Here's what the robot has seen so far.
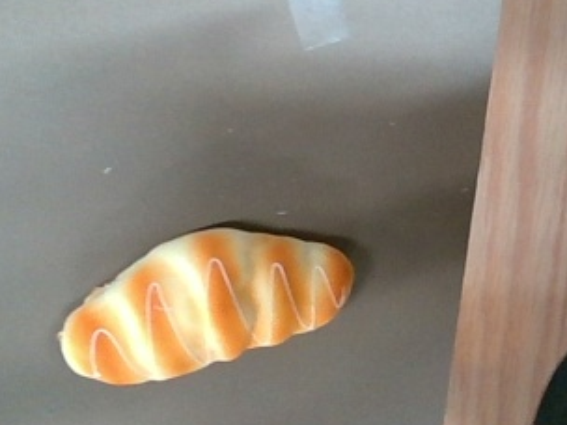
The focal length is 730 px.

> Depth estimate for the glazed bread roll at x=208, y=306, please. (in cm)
31.8
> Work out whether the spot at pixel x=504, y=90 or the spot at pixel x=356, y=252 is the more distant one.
spot at pixel x=356, y=252
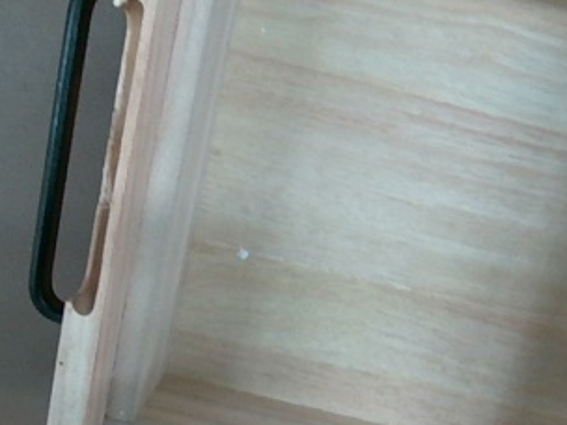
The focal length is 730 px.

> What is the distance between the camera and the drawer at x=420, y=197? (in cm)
39.8
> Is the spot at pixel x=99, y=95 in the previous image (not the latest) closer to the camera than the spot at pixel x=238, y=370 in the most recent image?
yes
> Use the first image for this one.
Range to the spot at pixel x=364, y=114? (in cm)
35.6
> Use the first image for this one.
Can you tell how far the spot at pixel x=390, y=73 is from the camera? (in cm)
35.5
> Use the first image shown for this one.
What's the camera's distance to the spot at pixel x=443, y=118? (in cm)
36.5
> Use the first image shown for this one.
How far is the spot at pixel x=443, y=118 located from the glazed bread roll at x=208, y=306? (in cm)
15.1
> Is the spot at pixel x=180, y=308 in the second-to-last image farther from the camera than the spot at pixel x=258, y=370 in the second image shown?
no
